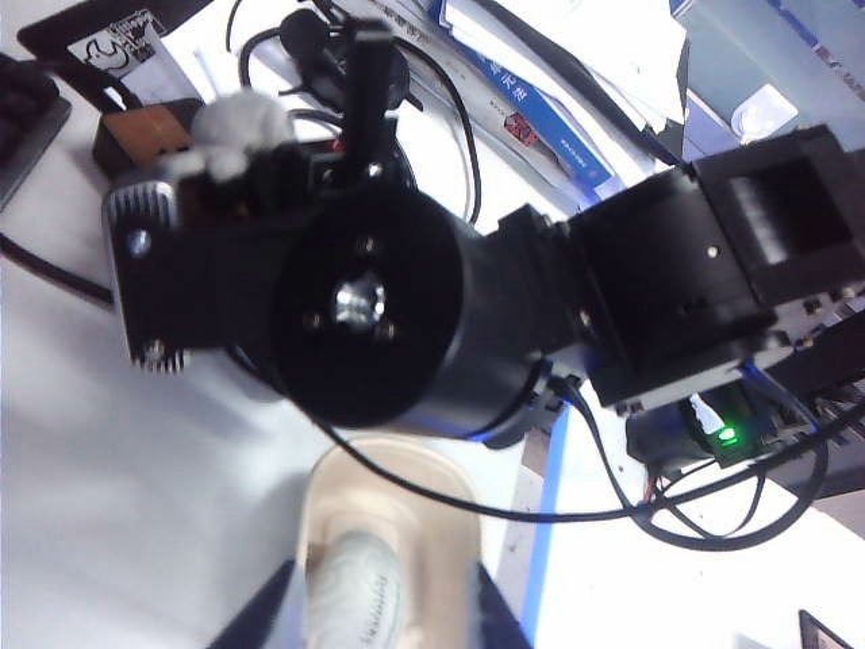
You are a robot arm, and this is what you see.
How far laterally do the gripper fingers have to travel to be aligned with the octopus at 241,121 in millimeters?
97 mm left
Compute the distance along the gripper's forward axis from the finger tips to the octopus at 241,121. [millimeters]
about 260 mm
Please tell me how far I should go up or down in the gripper frame to center on the octopus at 241,121. [millimeters]
19 mm up
